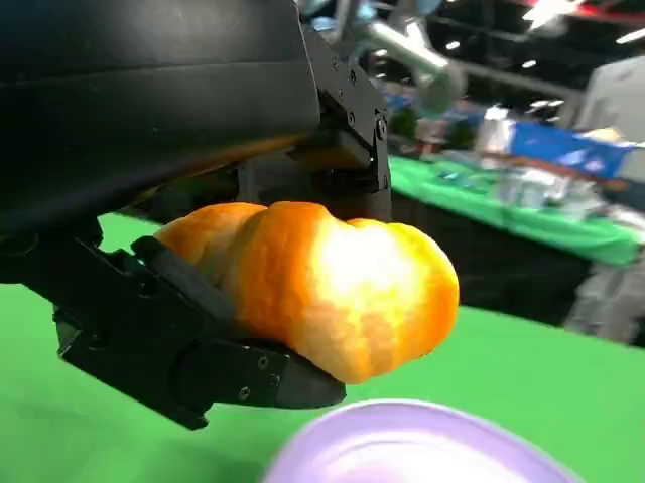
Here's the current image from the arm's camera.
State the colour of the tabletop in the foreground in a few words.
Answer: Bright green
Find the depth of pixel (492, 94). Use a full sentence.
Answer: Pixel (492, 94) is at a depth of 161.0 in.
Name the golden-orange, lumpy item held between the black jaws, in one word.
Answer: Bread
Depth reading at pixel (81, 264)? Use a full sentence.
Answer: From where the picture was taken, pixel (81, 264) is about 2.9 in away.
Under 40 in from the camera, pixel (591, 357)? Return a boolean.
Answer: true
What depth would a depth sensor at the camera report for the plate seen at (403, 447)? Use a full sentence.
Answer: In camera coordinates, the plate seen at (403, 447) has a depth of 9.5 in.
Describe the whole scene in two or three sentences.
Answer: A black gripper holds a golden-orange piece of what looks like bread above a green surface, with the rim of a pale purple dish just below it. In the blurry background there is another green-covered table with assorted items on it, in a large indoor space with bright ceiling lights.
